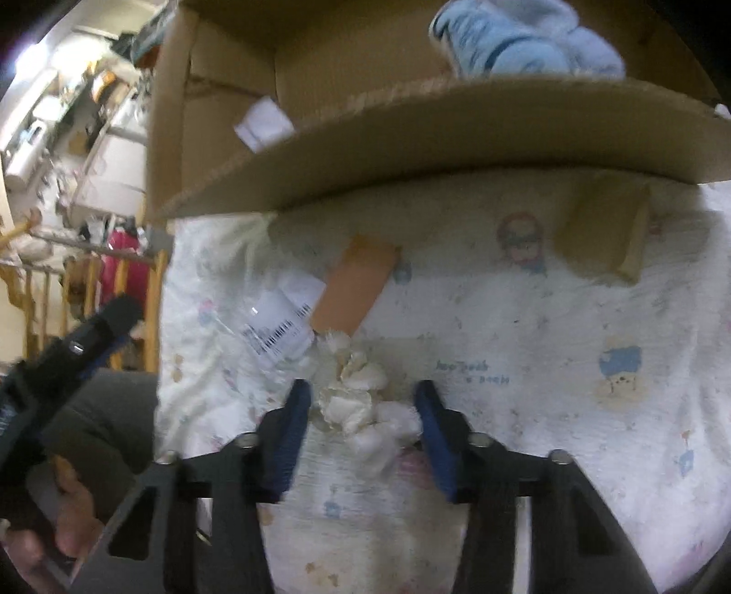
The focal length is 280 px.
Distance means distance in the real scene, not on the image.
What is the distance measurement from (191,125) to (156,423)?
10.62 inches

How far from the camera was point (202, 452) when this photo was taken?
0.188 metres

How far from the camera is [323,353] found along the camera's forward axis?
0.475 ft

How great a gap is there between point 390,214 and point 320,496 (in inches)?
5.97

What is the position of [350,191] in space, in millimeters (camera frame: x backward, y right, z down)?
(-141, -7, -68)

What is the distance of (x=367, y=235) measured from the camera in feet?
0.430

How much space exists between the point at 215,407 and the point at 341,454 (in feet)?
0.415

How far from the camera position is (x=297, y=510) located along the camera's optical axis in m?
0.133

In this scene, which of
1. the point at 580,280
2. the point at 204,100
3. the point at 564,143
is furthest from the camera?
the point at 204,100

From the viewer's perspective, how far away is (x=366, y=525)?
0.367 ft

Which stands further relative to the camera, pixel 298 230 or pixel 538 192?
pixel 298 230

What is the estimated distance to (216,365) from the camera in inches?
8.02

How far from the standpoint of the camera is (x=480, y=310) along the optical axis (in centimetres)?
10.9

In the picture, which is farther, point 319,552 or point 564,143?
point 319,552

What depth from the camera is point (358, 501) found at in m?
0.119

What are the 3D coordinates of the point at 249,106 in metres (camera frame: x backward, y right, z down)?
(-0.145, -0.080, -0.148)

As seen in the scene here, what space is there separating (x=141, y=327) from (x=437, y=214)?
165.2cm

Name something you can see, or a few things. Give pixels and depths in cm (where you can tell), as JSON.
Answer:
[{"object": "white cloth", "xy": [263, 124], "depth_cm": 13.8}, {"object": "plastic label", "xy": [283, 325], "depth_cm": 14.4}, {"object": "cream fluffy toy", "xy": [357, 407]}]
